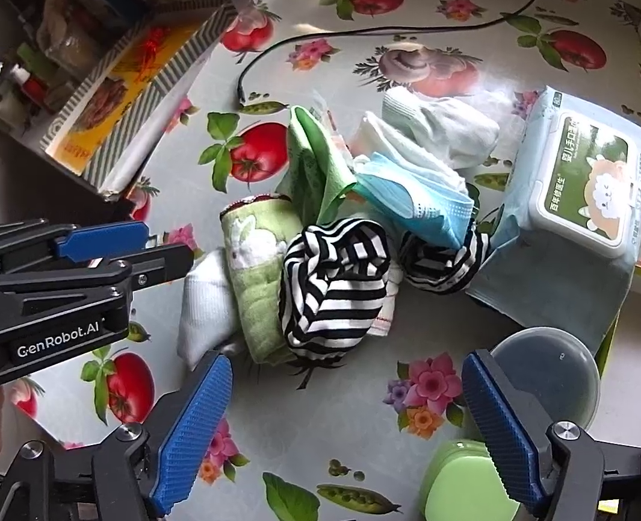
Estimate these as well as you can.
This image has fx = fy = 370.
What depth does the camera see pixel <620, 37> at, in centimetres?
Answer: Approximately 26.4 centimetres
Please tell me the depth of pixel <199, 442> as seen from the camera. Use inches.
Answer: Approximately 3.5 inches
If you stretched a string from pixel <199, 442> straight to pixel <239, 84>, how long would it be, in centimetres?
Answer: Approximately 37.5 centimetres
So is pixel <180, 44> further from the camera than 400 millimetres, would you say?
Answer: Yes
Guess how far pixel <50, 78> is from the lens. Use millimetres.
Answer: Approximately 510 millimetres
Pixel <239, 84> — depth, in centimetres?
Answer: Approximately 36.9 centimetres
